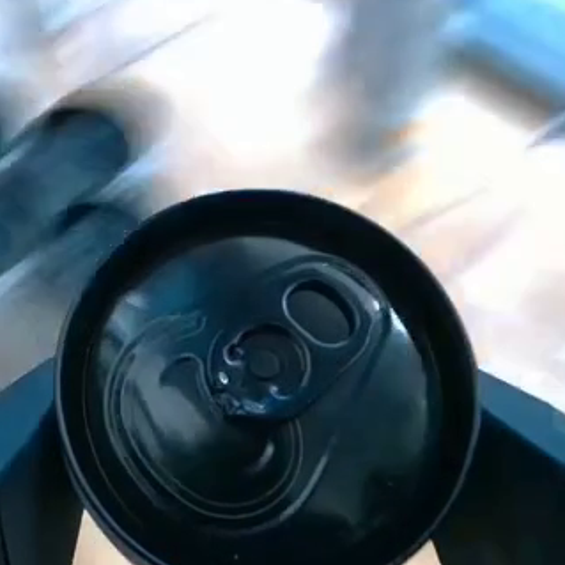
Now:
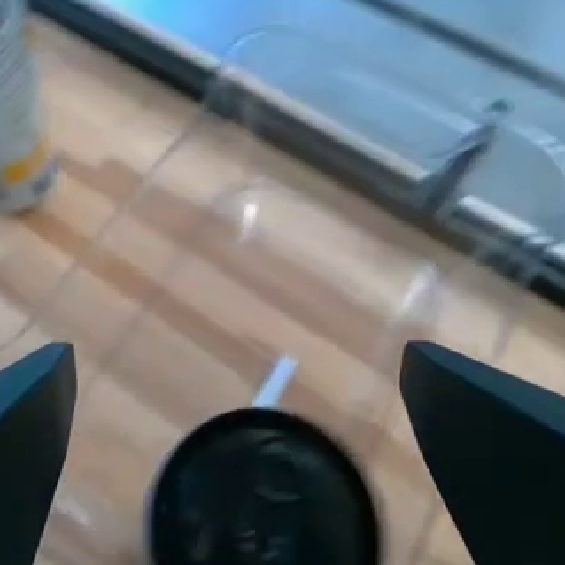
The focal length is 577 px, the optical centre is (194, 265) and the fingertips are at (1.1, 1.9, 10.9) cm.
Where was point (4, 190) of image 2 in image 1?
[374, 155]
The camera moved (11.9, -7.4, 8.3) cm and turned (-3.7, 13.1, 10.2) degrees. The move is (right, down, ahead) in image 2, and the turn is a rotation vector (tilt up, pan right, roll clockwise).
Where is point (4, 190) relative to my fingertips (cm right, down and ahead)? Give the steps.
Same point in image 1: (374, 155)
Lens distortion: small
Without the rotation = (374, 155) rotated by (3.7, -13.1, -10.2) degrees = (214, 103)
Parallax in x = 214 − 4 = 210 px
Pixels from centre = 214 − 194 = 20 px
Depth = (focal length × move right − pixels from centre × move ahead) / parallax = (577 × 11.9 − 20 × 8.3) / 210 = (6866.3 − 166) / 210 = 6700.3 / 210 = 31.9 cm
Right of the camera = (x − centre x) × depth / focal length = (4 − 194) × 31.9 / 577 = -10.5 cm
Down from the camera = (y − centre y) × depth / focal length = (190 − 265) × 31.9 / 577 = -4.1 cm
From the fingertips = (right, down, depth) − fingertips = (-10.5, -4.1, 31.9) − (1.1, 1.9, 10.9) = (-11.6, -6.0, 21.0) cm
Between the fingers? no
